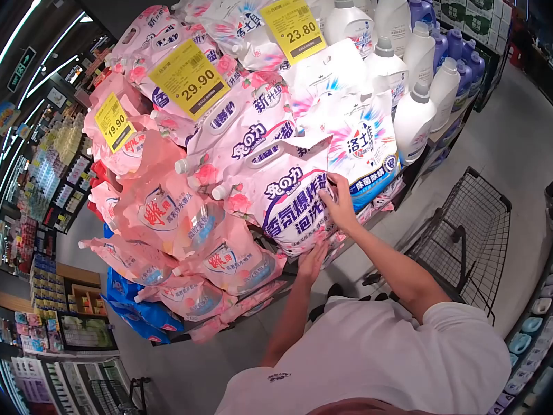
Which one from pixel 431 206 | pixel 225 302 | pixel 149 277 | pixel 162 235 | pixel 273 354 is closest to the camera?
pixel 273 354

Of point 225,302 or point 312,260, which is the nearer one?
point 312,260

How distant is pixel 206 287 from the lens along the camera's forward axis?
669mm

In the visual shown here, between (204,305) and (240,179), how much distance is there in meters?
0.462

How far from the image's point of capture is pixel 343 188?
52.4cm

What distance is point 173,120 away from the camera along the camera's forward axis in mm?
511

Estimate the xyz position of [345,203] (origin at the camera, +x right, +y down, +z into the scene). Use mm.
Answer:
(172, -9, 513)

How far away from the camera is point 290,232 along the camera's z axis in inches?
23.41

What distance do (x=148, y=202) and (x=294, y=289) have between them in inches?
17.58

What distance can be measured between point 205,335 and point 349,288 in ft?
3.351

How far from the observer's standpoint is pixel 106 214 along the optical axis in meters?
0.580

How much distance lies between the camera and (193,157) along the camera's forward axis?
1.402 feet

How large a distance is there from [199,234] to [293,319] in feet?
1.092

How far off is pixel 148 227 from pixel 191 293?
0.309 meters

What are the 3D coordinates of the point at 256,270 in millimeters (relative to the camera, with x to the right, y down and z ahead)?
(-62, 192, 631)

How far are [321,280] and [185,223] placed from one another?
1214mm

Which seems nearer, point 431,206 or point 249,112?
point 249,112

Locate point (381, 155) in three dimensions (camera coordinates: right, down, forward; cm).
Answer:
(33.8, -16.5, 61.0)

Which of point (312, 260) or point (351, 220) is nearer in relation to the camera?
point (351, 220)

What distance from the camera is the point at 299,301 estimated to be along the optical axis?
1.776 feet

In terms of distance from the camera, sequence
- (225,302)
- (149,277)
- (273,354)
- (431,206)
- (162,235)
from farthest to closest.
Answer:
(431,206) > (225,302) > (149,277) > (162,235) > (273,354)

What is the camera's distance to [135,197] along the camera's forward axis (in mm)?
419

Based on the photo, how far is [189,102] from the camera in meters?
0.480
